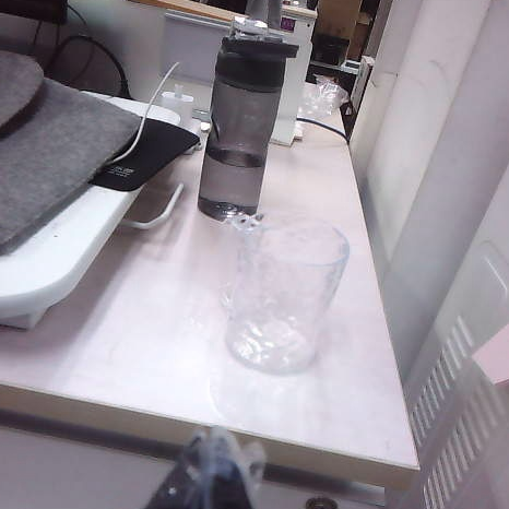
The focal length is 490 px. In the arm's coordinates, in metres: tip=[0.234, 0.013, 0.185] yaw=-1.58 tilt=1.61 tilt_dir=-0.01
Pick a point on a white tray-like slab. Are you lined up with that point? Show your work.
White tray-like slab: pixel (15, 276)
Where the gripper would land if lowered straight down: below the image
Error right in the image ≈ -0.136 m
Error up in the image ≈ 0.212 m
Image right, in the arm's axes = (cos(yaw), sin(yaw)) = (cos(-1.58), sin(-1.58)) = (-0.009, -1.000)
Image up, in the arm's axes = (-sin(yaw), cos(yaw)) = (1.000, -0.009)
Move = error right × image right + error up × image up = -0.136 × (-0.009, -1.000) + 0.212 × (1.000, -0.009) = (0.213, 0.134) m
Goal = tip + move = (0.234, 0.013) + (0.213, 0.134) = (0.447, 0.147) m
Length of the move = √(0.213² + 0.134²) = 0.252 m
Lined up (within 0.02 m)? 0.252 ≥ 0.02, so no
